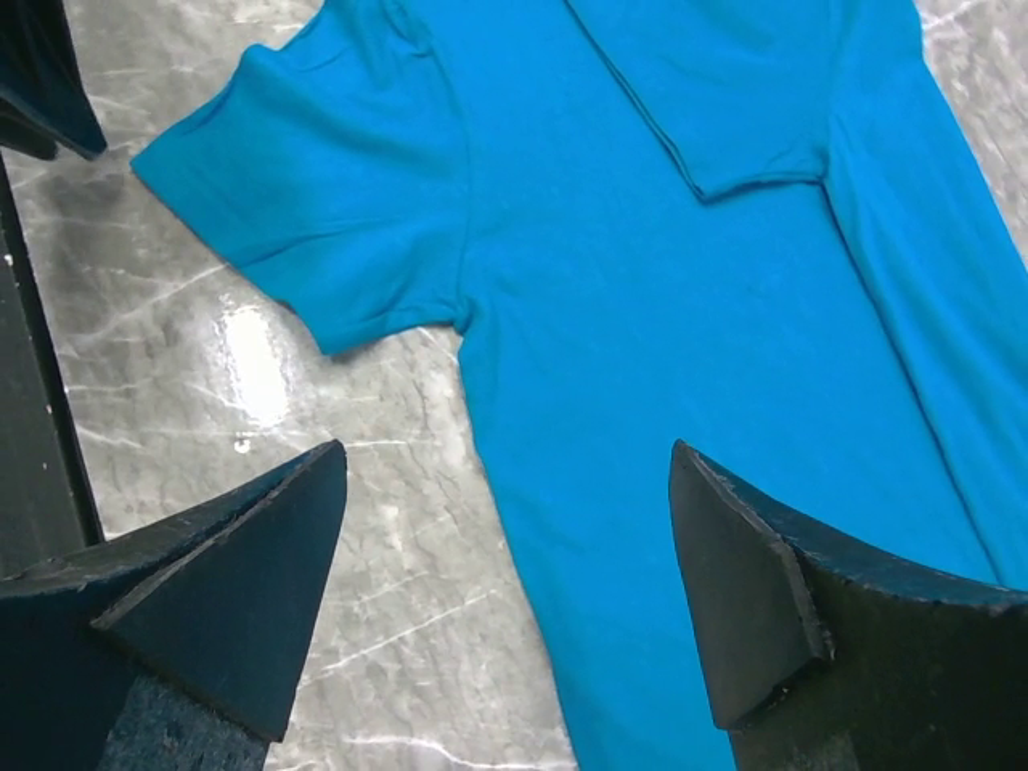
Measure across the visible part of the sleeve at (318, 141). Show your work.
Real size ≈ 16.7 cm
Edges: (241, 61), (457, 286)
Size in the image = sqrt((457 - 241)^2 + (286 - 61)^2) = 312 px
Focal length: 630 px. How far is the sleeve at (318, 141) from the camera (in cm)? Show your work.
Distance from the camera = focal length * real size / size in the image = 630 * 16.7 / 312 = 33.7 cm
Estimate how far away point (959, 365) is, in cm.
35.1
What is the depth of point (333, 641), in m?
0.301
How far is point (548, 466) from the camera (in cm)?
32.2
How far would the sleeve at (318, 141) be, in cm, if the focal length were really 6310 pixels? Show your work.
Distance from the camera = focal length * real size / size in the image = 6310 * 16.7 / 312 = 337.7 cm
